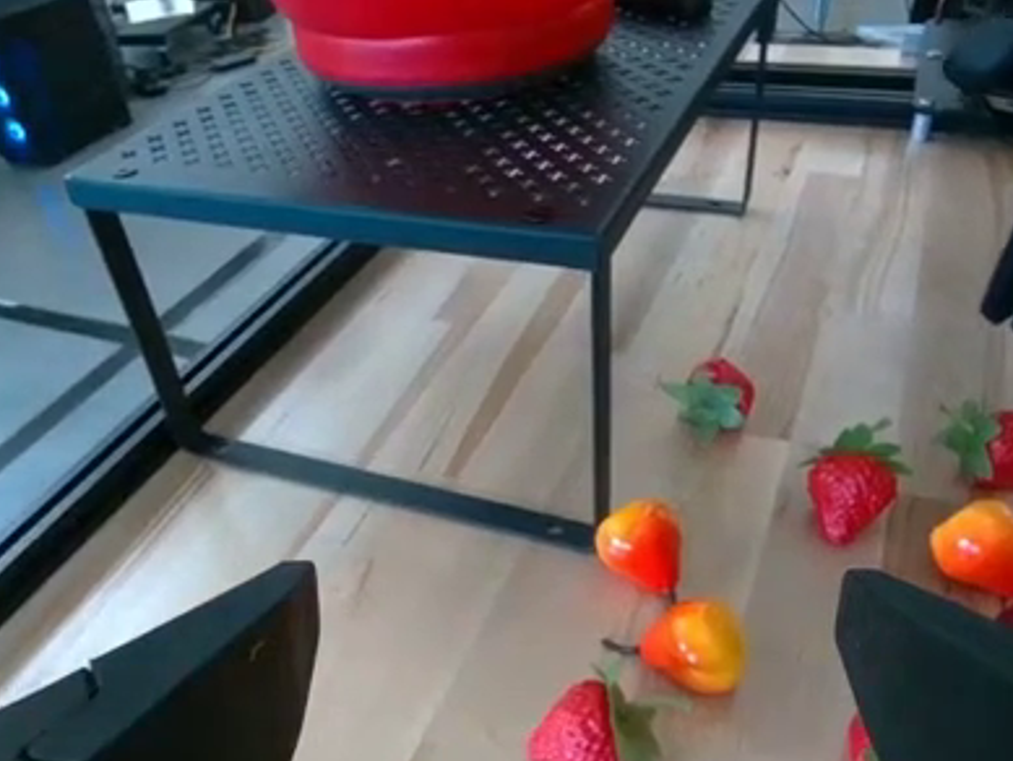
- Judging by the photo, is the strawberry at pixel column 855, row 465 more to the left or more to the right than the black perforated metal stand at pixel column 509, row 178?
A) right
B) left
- A
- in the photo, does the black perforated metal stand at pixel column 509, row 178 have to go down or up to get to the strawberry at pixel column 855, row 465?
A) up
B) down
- B
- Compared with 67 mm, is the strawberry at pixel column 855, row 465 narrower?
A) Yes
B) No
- A
